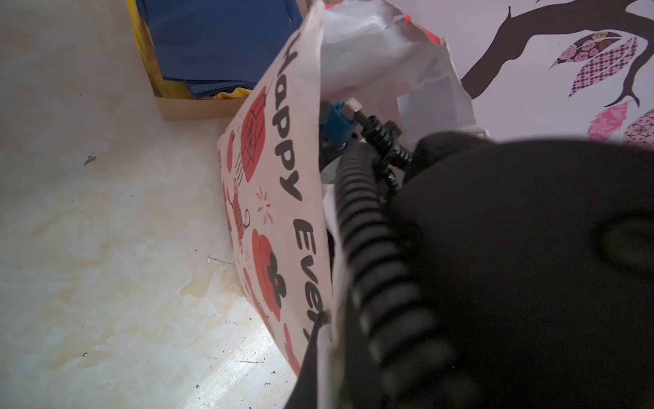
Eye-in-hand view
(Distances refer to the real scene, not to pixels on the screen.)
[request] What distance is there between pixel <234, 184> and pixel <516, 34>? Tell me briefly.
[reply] Just about 21.7 in.
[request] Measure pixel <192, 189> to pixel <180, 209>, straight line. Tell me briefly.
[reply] They're about 1.1 in apart.
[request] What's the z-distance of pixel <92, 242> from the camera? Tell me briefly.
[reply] About 10.5 in.
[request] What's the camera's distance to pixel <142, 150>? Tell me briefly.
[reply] Looks like 12.0 in.
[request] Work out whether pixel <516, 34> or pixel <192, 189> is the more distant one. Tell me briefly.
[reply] My answer is pixel <516, 34>.
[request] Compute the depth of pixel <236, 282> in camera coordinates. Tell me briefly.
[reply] It's about 12.9 in away.
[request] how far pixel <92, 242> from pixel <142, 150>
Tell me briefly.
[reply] 4.6 in
